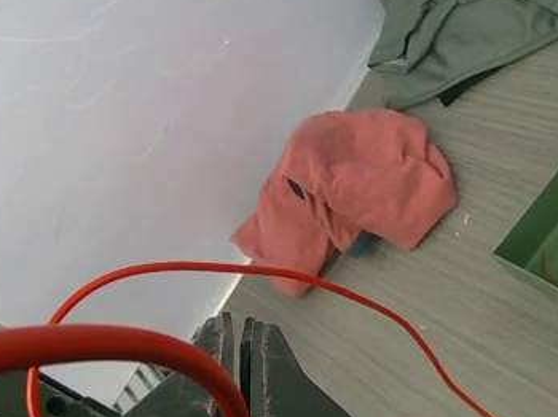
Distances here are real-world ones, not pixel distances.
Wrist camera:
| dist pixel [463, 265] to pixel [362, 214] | 11.3 cm |
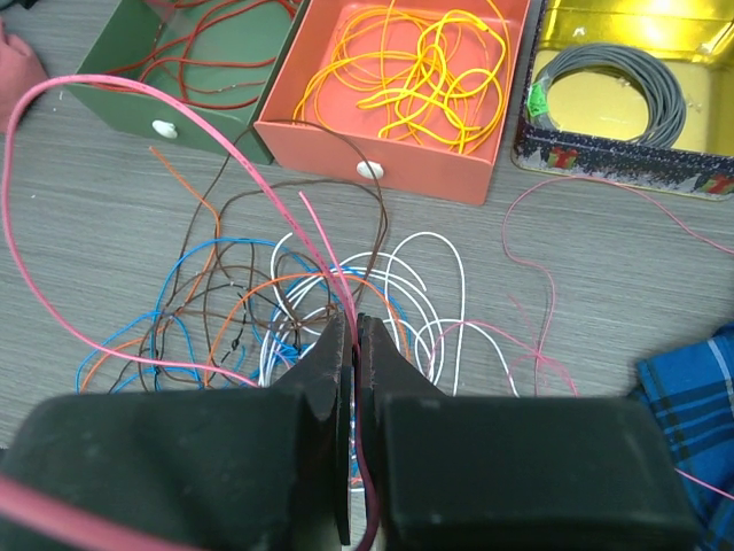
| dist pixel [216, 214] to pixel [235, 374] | 14.3 cm |
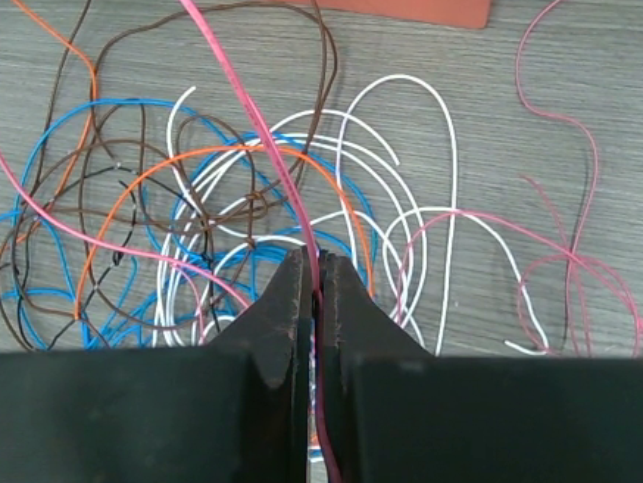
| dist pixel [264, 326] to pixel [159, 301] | 20.9 cm |
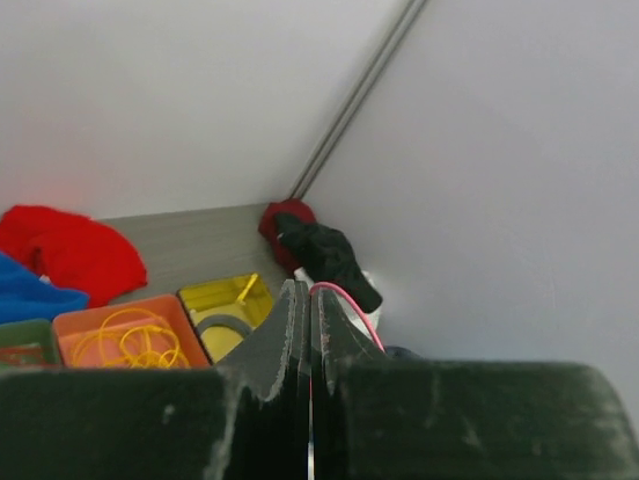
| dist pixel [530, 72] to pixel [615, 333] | 43.9 cm |
